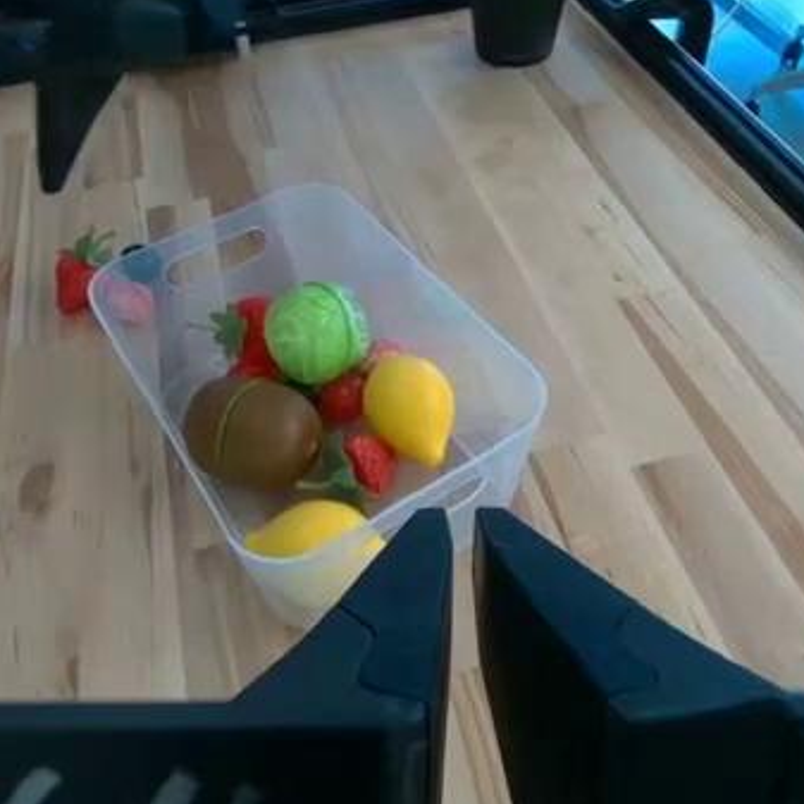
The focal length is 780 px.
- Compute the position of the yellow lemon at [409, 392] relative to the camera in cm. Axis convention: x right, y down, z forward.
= 0.6, -0.5, 32.9
